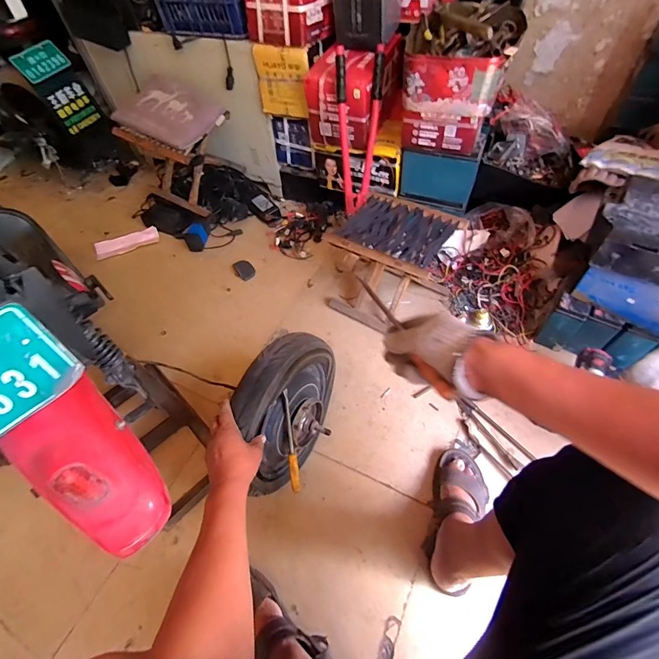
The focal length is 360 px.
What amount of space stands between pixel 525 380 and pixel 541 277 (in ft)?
3.02

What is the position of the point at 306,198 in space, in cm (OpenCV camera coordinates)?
(-9.6, -55.6, 153.7)

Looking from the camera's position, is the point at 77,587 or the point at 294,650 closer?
the point at 294,650

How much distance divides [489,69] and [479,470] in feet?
3.09

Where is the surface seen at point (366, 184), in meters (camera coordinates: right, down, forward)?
(0.124, -0.489, 1.222)

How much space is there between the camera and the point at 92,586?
83.6cm

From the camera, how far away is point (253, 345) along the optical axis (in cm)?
115.4

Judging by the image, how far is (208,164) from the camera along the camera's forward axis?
1421 mm

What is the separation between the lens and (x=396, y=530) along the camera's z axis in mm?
824

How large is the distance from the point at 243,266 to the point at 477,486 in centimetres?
101.4

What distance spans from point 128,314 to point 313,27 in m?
1.05

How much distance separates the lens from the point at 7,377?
1.109 feet

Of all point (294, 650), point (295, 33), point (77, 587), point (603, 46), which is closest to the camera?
point (294, 650)

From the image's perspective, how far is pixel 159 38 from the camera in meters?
1.30

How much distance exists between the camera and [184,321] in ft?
3.92

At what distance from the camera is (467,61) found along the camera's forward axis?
2.781 feet

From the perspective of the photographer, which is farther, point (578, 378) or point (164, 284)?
point (164, 284)

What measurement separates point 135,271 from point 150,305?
0.21 meters

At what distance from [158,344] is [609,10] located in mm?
1721

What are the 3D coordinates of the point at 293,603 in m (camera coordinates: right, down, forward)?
(-0.074, 0.569, 0.758)

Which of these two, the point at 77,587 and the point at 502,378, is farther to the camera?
the point at 77,587

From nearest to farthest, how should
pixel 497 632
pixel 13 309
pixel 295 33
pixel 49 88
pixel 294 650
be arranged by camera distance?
pixel 13 309, pixel 497 632, pixel 294 650, pixel 295 33, pixel 49 88

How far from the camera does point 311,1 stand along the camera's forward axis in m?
1.02
